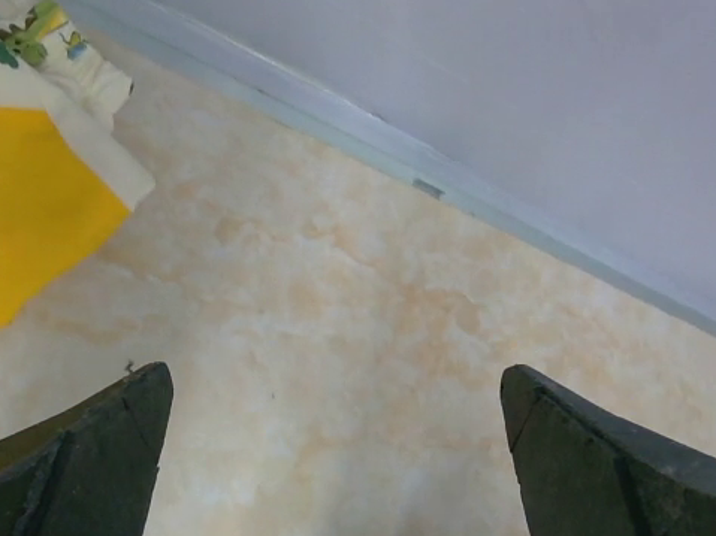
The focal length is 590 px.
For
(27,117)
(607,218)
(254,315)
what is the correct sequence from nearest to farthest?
(27,117) → (254,315) → (607,218)

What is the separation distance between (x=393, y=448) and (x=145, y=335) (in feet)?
0.643

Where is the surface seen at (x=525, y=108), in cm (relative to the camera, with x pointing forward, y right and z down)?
(39.1, 10.9, -10.4)

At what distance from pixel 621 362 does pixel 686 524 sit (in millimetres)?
508

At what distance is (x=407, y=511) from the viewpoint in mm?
424

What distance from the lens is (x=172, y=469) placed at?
1.180 feet

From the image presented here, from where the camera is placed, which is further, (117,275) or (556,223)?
(556,223)

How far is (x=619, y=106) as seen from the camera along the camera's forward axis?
1.194 feet

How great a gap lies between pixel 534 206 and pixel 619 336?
0.486 feet

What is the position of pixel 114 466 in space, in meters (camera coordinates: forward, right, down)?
(0.109, -0.047, 0.039)

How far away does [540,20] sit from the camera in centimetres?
31.9

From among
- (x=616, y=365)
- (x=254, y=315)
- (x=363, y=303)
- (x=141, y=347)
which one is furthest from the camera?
(x=616, y=365)

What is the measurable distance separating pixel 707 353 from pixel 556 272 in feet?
0.670

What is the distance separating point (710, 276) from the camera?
53.8cm

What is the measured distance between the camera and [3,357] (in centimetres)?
32.9

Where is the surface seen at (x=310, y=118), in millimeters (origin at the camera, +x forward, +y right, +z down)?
(436, -36, -109)

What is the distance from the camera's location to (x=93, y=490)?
0.100 m

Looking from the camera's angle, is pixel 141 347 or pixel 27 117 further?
pixel 141 347

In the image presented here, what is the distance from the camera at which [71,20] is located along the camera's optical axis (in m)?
0.345

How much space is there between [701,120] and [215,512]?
0.383m

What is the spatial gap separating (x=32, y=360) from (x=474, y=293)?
1.060 feet

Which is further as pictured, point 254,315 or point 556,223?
point 556,223

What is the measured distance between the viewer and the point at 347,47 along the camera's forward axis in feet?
1.264
